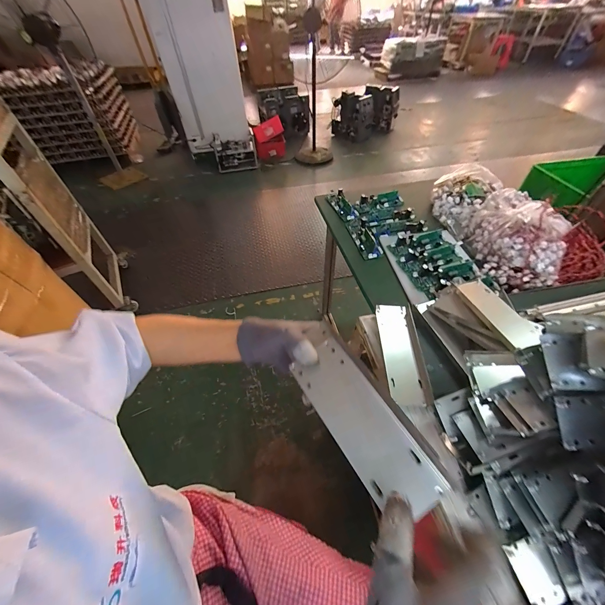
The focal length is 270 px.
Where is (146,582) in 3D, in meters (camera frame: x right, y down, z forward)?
(-0.124, 0.223, 0.214)

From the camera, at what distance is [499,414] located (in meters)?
0.365

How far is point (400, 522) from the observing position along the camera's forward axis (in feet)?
0.662

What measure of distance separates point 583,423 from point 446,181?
2.759 feet

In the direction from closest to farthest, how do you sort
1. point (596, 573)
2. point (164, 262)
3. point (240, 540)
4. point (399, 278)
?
1. point (596, 573)
2. point (240, 540)
3. point (399, 278)
4. point (164, 262)

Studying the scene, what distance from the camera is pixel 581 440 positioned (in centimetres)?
31.9

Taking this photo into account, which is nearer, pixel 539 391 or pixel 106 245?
pixel 539 391

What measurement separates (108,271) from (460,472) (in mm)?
2117

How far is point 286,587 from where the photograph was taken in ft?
1.240

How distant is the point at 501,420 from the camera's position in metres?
0.359

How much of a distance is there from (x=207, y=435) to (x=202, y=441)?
2.7cm

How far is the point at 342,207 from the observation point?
931mm

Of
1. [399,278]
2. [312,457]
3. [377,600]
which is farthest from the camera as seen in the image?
[312,457]

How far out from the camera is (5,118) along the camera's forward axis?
1.066 metres

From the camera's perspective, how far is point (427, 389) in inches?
17.51

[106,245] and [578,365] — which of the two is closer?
[578,365]

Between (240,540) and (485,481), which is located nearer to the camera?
(485,481)

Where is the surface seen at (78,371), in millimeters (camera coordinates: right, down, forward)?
(-185, 57, 223)

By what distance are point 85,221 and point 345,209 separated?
1.506 metres

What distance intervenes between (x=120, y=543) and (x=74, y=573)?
0.038 m

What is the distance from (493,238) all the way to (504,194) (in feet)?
0.569

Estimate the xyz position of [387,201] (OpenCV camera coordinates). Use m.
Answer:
(0.303, -0.357, 0.959)

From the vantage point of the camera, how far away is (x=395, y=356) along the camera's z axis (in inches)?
18.79
